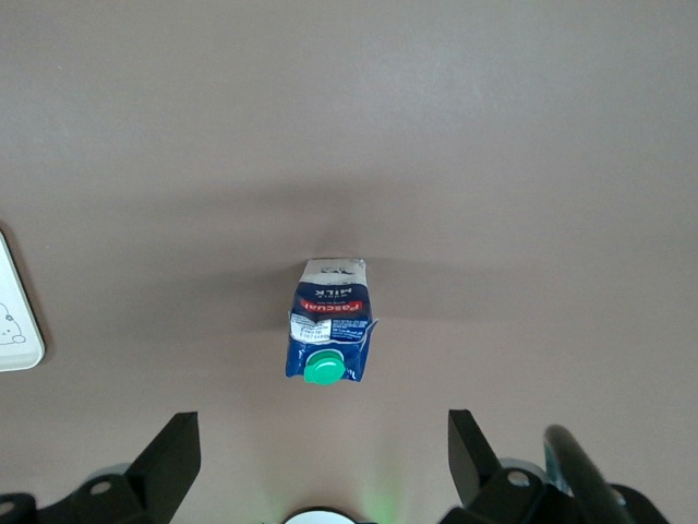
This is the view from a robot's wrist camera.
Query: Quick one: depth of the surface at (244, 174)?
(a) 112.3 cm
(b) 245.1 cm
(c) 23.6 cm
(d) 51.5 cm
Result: d
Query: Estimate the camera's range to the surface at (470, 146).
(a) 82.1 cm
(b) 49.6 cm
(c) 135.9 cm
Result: b
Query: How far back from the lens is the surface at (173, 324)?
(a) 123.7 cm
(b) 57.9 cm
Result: b
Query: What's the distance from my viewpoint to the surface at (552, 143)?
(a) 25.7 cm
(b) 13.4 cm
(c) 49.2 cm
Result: c
